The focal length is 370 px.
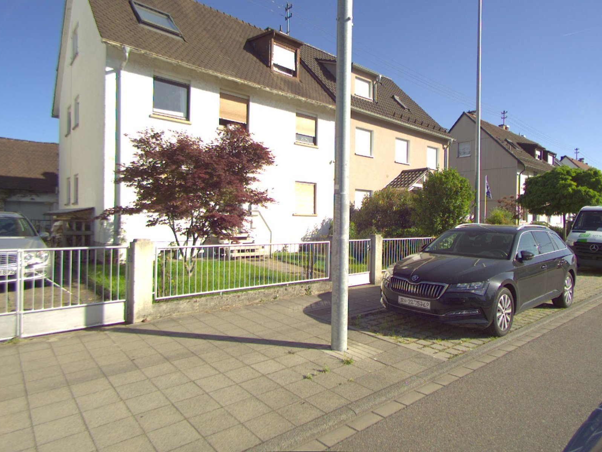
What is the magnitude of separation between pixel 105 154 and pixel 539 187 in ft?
71.7

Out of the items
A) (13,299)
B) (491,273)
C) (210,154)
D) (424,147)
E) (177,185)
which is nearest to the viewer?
(491,273)

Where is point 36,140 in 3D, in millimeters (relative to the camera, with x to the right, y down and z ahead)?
(-16416, -5096, 23539)

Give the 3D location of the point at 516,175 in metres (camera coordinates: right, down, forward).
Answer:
(16.94, -3.79, 28.91)

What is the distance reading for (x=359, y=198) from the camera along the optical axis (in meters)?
17.1

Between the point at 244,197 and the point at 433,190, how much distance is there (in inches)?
243

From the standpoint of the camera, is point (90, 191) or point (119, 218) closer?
point (119, 218)

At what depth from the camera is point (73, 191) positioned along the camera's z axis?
14.2 meters

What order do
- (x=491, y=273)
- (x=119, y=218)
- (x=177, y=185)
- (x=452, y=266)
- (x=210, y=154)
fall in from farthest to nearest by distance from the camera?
(x=119, y=218), (x=210, y=154), (x=177, y=185), (x=452, y=266), (x=491, y=273)

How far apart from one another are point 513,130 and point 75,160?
38.7 metres

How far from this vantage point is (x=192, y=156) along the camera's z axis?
28.4 feet

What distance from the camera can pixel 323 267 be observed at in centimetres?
758

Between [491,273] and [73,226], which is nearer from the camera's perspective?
[491,273]

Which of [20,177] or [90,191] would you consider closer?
[90,191]

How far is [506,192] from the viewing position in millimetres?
29522

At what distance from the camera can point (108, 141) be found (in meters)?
10.5

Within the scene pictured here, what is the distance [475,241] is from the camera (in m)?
6.04

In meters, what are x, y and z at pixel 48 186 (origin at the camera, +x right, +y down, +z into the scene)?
(-14.41, -2.16, 21.66)

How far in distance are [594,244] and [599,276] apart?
54.4 inches

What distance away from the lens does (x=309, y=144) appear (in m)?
15.2

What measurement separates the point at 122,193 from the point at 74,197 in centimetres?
487

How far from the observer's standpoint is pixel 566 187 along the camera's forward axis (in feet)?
64.6

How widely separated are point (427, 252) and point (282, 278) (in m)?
2.76
